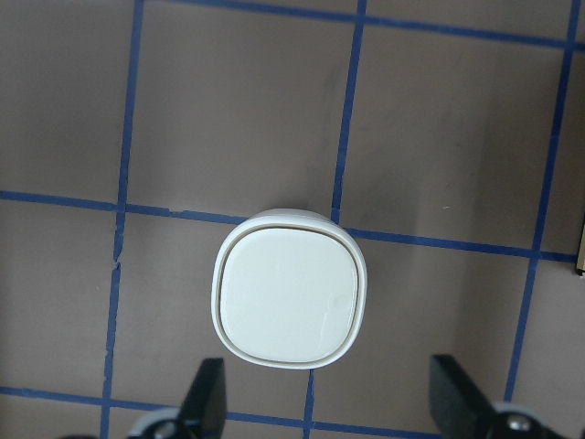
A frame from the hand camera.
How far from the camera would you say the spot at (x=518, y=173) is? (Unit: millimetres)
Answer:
485 mm
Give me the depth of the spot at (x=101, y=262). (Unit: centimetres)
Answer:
49.1 cm
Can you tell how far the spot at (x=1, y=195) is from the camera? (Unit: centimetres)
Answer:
47.9 cm
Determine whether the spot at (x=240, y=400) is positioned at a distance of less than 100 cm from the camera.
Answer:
yes
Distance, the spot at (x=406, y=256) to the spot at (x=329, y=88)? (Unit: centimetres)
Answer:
21.3 cm
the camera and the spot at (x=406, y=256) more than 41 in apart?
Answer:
no
